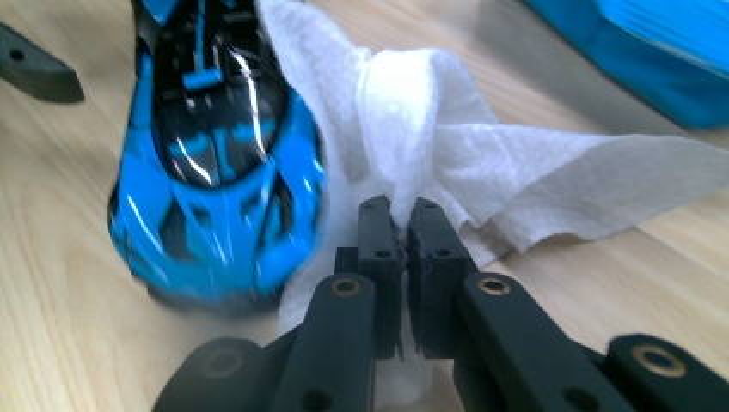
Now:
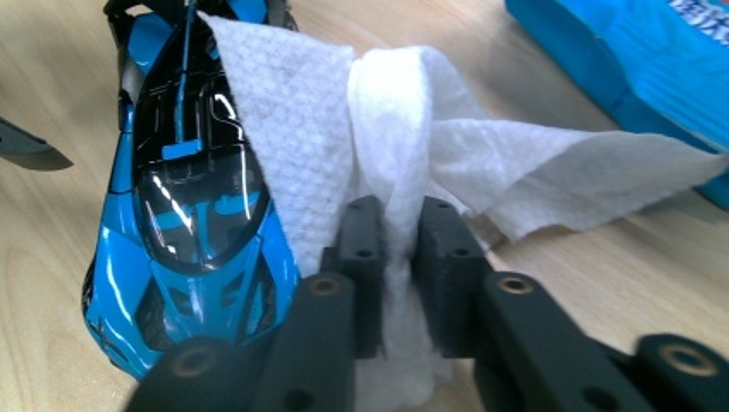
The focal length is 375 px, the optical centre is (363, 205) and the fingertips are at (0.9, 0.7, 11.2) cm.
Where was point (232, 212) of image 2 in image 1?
[249, 137]
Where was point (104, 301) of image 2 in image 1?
[127, 217]
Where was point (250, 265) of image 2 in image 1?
[267, 185]
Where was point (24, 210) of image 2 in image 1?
[41, 153]
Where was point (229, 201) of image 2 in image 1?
[245, 128]
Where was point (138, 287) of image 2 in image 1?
[160, 205]
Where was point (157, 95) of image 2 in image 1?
[175, 35]
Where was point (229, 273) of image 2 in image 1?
[247, 193]
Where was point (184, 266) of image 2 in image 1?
[204, 187]
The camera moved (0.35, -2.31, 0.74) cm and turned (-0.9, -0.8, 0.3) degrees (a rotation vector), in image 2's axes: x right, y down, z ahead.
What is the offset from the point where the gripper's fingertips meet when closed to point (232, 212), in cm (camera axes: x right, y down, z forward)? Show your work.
In image 1: (249, 137)
Lens distortion: small
With the camera's turn undone = (249, 137) rotated by (0.9, 0.8, -0.3) degrees = (254, 132)
Disparity in y = 132 − 212 = -80 px
Pixels from centre = 132 − 205 = -73 px
Depth = (focal length × move down − pixels from centre × move ahead) ÷ disparity = (375 × (-2.31) − (-73) × 0.74) ÷ (-80) = (-866.25 − (-54.02)) ÷ (-80) = -812.23 ÷ (-80) = 10.2 cm
Right of the camera = (x − centre x) × depth ÷ focal length = (232 − 363) × 10.2 ÷ 375 = -3.6 cm
Down from the camera = (y − centre y) × depth ÷ focal length = (212 − 205) × 10.2 ÷ 375 = 0.2 cm
Offset = (right, down, depth) − fingertips = (-3.6, 0.2, 10.2) − (0.9, 0.7, 11.2) = (-4.5, -0.5, -1.0) cm
Between the fingers? maybe
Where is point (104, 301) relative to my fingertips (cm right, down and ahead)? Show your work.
In image 1: (127, 217)
Lens distortion: small
With the camera's turn undone = (127, 217) rotated by (0.9, 0.8, -0.3) degrees = (134, 212)
Disparity in y = 212 − 301 = -89 px
Pixels from centre = 212 − 205 = 7 px
Depth = (focal length × move down − pixels from centre × move ahead) ÷ disparity = (375 × (-2.31) − 7 × 0.74) ÷ (-89) = (-866.25 − 5.18) ÷ (-89) = -871.43 ÷ (-89) = 9.8 cm
Right of the camera = (x − centre x) × depth ÷ focal length = (104 − 363) × 9.8 ÷ 375 = -6.8 cm
Down from the camera = (y − centre y) × depth ÷ focal length = (301 − 205) × 9.8 ÷ 375 = 2.5 cm
Offset = (right, down, depth) − fingertips = (-6.8, 2.5, 9.8) − (0.9, 0.7, 11.2) = (-7.7, 1.8, -1.4) cm
Between the fingers? no
